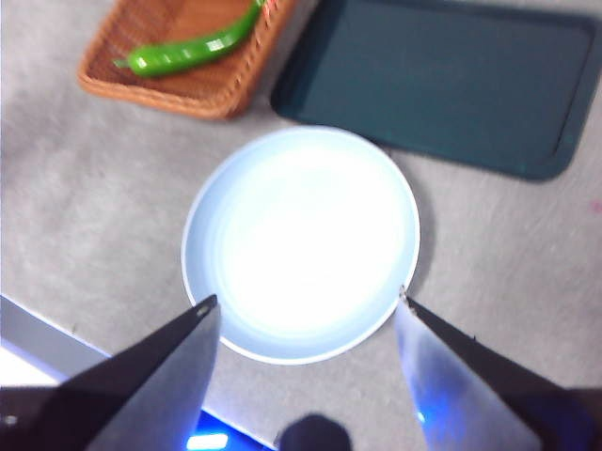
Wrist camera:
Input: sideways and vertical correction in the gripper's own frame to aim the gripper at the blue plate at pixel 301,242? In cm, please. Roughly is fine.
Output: To line the gripper up with the blue plate at pixel 301,242 in its own frame, it should move 1 cm to the left and 7 cm down.
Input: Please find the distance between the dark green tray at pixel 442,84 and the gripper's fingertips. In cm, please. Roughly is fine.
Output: 31 cm from the fingertips.
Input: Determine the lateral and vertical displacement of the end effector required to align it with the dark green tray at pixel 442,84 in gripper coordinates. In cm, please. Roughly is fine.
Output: Move the gripper 12 cm to the right and 5 cm up.
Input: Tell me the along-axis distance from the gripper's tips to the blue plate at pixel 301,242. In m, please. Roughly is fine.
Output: 0.22 m more.
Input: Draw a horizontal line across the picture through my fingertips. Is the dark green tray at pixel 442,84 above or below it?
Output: The dark green tray at pixel 442,84 appears above the fingertips in the picture.
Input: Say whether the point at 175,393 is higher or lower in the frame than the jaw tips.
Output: The point at 175,393 is lower in the frame.
